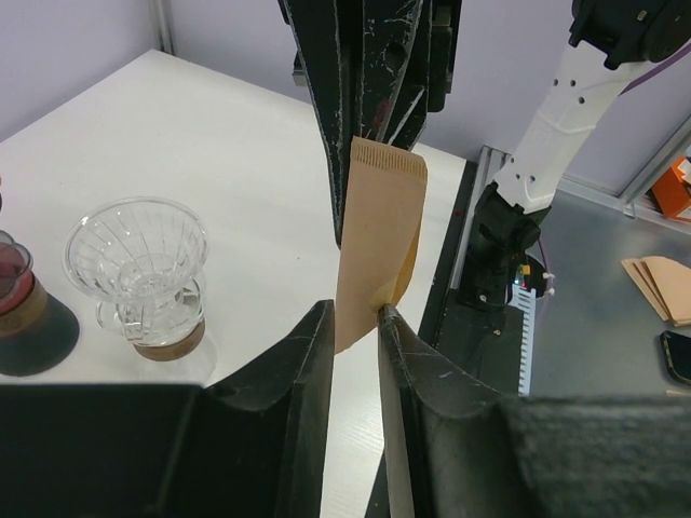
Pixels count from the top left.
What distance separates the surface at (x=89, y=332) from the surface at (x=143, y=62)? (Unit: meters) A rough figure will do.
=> 0.63 metres
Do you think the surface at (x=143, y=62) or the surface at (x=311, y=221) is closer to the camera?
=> the surface at (x=311, y=221)
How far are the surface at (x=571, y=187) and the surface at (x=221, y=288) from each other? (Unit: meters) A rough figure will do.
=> 0.68 metres
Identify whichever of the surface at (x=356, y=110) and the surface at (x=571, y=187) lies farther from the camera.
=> the surface at (x=571, y=187)
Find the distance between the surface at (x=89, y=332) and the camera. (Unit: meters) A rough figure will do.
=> 0.49 metres
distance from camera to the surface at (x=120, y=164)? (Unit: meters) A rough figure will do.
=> 0.67 metres
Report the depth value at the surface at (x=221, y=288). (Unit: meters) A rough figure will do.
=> 0.56 metres
